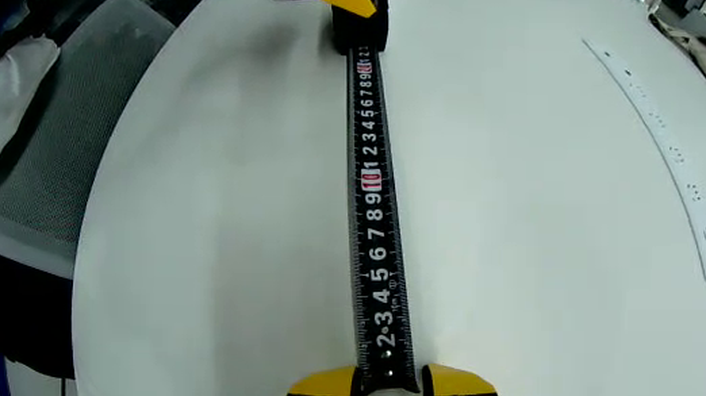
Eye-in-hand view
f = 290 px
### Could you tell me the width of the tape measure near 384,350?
roughly 0.9 inches

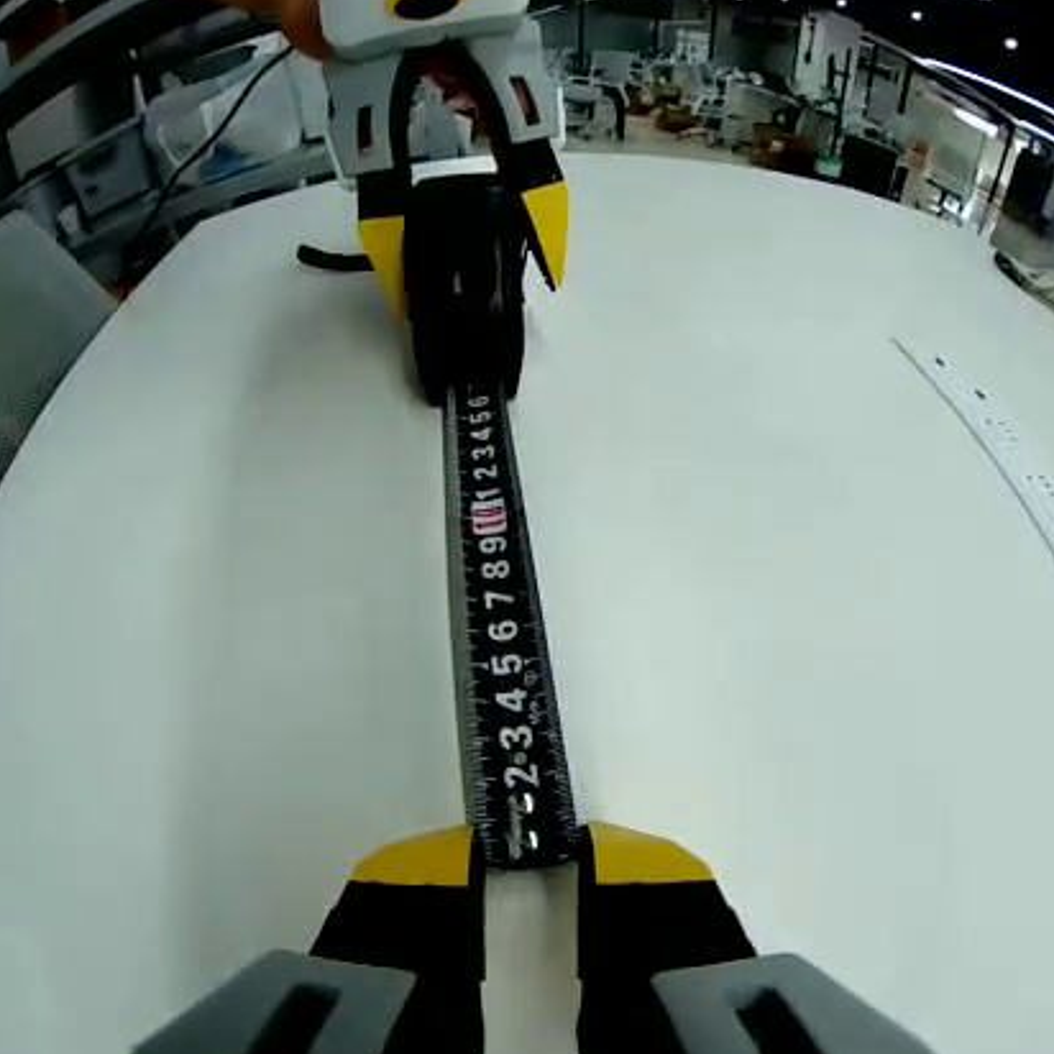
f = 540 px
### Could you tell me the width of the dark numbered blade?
roughly 0.9 inches

